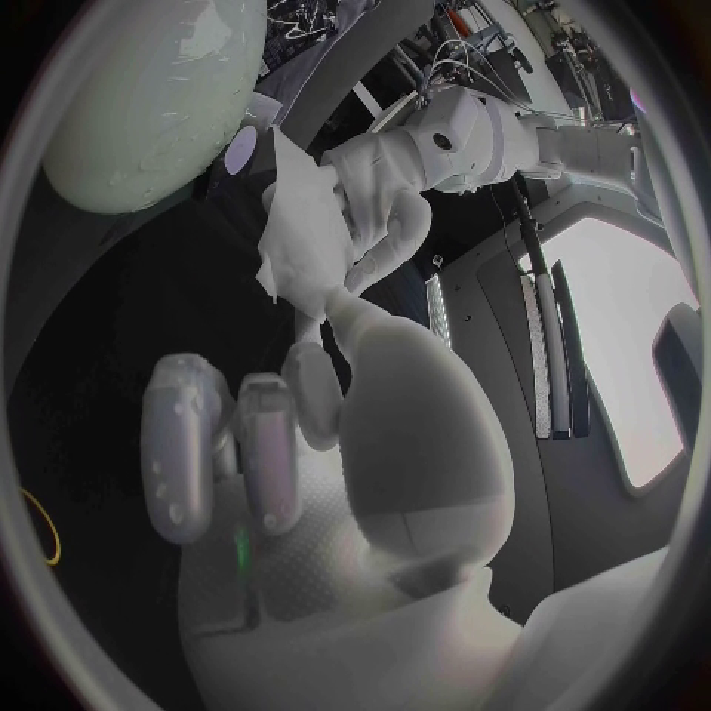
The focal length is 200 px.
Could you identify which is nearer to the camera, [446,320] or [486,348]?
[486,348]

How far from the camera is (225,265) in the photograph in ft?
2.087

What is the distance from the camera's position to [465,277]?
2663 millimetres

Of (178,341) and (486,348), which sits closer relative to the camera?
(178,341)

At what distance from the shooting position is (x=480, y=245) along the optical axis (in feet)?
8.964

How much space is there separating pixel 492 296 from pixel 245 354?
2.649m

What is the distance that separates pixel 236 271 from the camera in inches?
26.33

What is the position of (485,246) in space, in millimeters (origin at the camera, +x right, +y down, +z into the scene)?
(2193, -1416, 2632)

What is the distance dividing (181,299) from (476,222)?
3729 mm

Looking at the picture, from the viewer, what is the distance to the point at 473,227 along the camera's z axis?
8.808ft

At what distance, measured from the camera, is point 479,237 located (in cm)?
273.1

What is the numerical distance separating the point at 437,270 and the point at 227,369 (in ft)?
11.956

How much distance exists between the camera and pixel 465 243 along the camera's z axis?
2.883 meters

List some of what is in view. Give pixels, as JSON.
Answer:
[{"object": "bright panel", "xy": [628, 357]}]

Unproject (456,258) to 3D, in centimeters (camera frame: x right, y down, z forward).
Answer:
(188.6, -137.1, 308.1)

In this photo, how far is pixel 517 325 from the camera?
1.652m

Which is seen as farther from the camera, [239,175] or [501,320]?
[501,320]

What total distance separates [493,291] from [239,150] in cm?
278.2
